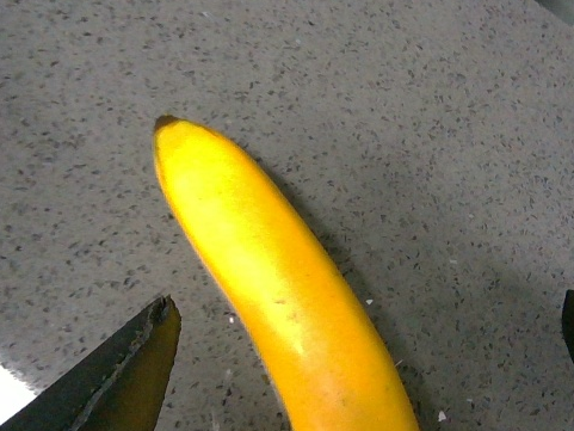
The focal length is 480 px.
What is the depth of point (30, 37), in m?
0.191
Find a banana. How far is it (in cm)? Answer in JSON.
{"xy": [326, 359], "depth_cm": 13.5}
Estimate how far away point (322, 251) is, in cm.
15.2
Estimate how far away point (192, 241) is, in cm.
14.9
